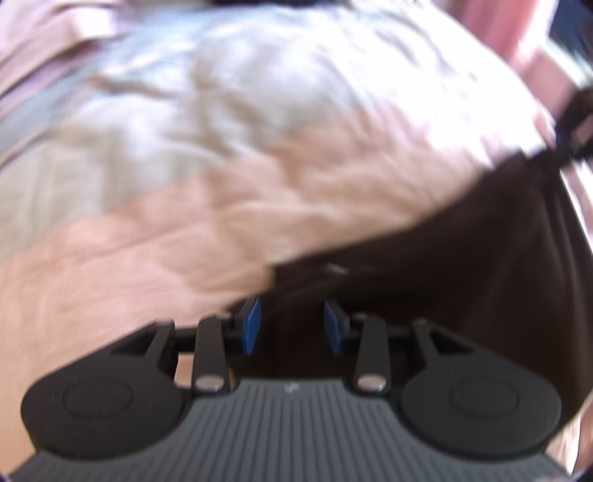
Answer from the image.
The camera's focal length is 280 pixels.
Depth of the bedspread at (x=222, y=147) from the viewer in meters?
0.255 m
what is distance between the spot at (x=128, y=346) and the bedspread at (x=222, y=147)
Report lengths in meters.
0.220 m
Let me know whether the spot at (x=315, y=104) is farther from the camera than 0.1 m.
yep
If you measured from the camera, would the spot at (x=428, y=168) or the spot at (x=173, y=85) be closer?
the spot at (x=428, y=168)
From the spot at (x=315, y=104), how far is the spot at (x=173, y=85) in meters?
0.192 m
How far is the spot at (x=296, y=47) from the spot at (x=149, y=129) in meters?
0.209 m
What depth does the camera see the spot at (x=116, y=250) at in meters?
0.229 m
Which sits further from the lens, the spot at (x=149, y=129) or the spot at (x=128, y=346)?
the spot at (x=149, y=129)
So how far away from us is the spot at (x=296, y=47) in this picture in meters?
0.297 m
